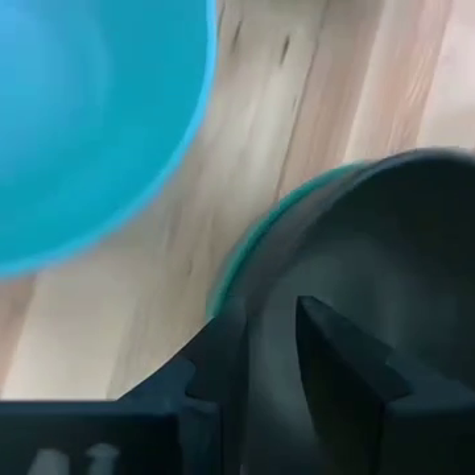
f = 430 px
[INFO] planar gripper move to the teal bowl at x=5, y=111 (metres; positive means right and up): [-0.105, 0.046]
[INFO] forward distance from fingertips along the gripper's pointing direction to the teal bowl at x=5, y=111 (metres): 0.088
